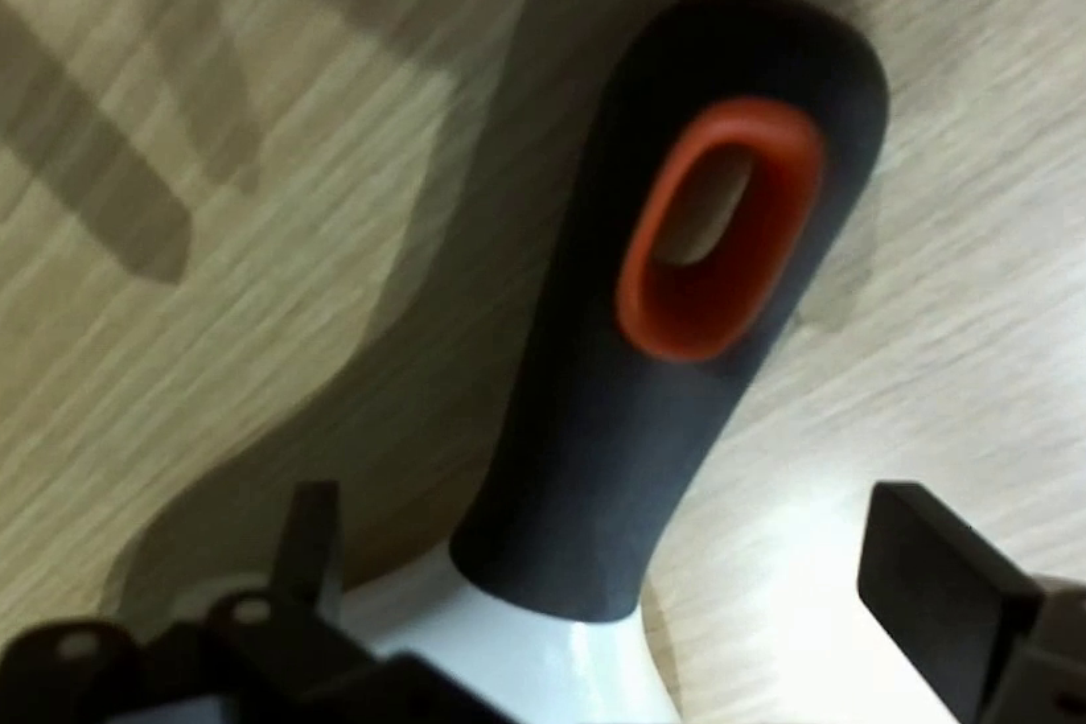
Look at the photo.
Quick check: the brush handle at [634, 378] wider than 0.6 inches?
Yep.
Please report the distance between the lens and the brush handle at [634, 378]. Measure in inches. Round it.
6 inches.
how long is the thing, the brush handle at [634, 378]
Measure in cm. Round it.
11 centimetres.
